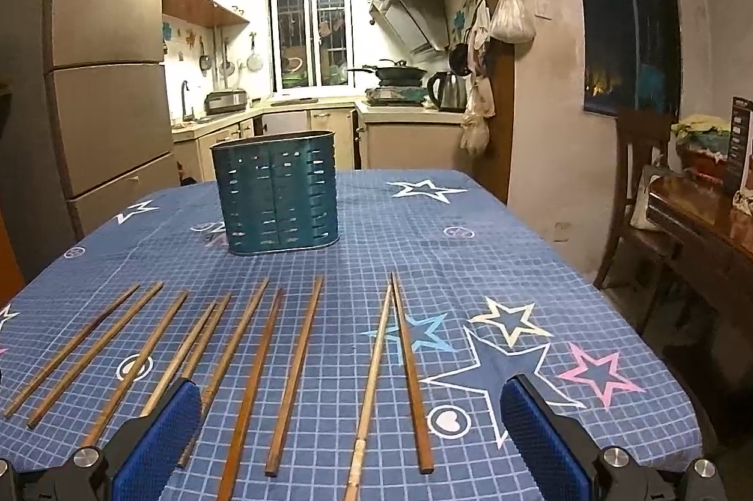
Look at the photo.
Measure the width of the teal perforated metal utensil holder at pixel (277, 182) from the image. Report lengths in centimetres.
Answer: 14.6 centimetres.
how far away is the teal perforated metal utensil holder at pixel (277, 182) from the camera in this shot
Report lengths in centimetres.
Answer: 42.9 centimetres.
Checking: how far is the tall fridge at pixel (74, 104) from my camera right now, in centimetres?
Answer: 69.0 centimetres.
